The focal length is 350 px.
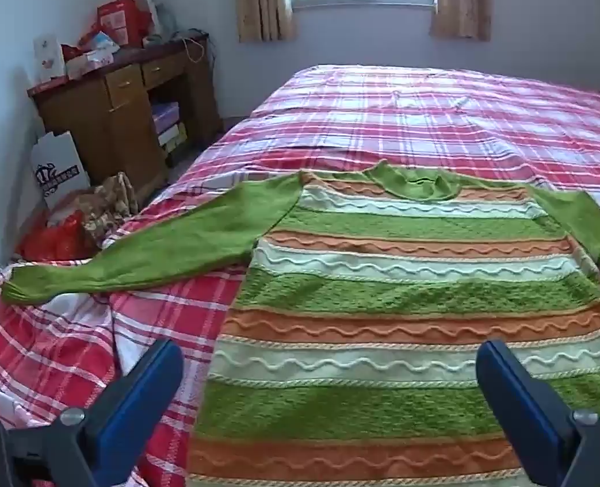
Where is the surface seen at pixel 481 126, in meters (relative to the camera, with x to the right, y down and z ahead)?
(0.408, -0.266, 0.693)

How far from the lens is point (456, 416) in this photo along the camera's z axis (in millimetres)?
226

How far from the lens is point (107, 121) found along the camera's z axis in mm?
1420

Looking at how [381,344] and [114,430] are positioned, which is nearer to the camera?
[114,430]

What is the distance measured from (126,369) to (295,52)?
2.306 metres

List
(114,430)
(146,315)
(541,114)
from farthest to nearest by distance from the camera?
1. (541,114)
2. (146,315)
3. (114,430)

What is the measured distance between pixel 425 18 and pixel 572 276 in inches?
85.23

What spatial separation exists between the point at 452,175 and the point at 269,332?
379 mm

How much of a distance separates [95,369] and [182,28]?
8.382ft

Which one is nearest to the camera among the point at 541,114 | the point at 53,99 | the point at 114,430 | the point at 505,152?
the point at 114,430

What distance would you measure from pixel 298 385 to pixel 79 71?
1.686 meters

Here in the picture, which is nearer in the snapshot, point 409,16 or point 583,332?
point 583,332

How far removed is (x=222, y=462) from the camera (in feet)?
0.770

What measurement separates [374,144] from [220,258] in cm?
39.3

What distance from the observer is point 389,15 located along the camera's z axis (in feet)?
6.080

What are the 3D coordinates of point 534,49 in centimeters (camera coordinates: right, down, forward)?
(151.5, -128.8, 167.7)

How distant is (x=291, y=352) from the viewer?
296 millimetres

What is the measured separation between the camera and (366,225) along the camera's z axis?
42.2 cm

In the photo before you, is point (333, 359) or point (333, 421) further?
point (333, 359)

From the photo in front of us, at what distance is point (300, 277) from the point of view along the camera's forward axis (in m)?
0.351

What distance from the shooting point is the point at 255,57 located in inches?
85.81

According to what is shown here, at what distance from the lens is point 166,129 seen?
192.5 cm

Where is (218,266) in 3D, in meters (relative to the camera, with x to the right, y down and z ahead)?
(-0.090, 0.025, 0.384)
